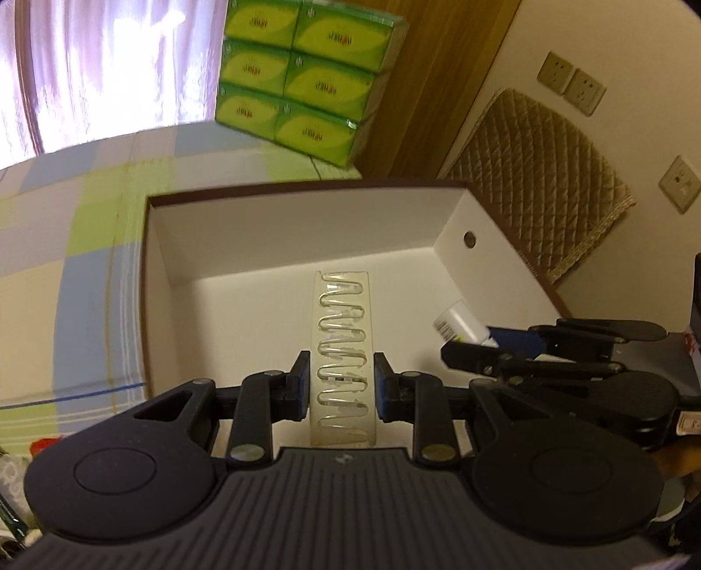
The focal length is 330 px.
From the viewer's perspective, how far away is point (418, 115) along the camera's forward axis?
694 millimetres

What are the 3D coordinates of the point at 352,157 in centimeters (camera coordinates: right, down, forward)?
(1.2, -19.0, 47.5)

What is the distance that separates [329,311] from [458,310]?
0.320ft

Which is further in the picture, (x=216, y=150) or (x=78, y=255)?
(x=216, y=150)

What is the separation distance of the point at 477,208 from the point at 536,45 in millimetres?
575

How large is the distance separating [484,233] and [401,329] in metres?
0.143

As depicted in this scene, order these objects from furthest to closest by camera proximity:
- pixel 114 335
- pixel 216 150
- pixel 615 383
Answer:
pixel 216 150, pixel 114 335, pixel 615 383

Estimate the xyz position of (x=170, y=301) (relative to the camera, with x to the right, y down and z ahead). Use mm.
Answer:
(-163, 18, 274)

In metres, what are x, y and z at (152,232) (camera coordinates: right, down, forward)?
(-0.146, -0.038, 0.215)

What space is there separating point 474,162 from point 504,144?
0.091 metres

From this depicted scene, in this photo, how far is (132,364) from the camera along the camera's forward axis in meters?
0.239

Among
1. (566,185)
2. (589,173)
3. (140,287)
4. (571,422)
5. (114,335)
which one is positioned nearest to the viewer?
(571,422)

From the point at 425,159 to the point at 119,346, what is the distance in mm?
823

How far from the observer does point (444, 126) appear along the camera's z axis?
75.7 cm

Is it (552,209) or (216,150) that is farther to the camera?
(552,209)

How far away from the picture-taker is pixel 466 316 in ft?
0.655

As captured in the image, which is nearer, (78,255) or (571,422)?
(571,422)

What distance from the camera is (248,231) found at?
28.0cm

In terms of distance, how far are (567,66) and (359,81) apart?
0.520 metres

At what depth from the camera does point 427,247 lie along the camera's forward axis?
420mm

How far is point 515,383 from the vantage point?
5.35 inches

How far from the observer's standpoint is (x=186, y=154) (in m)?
0.421

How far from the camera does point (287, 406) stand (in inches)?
3.89
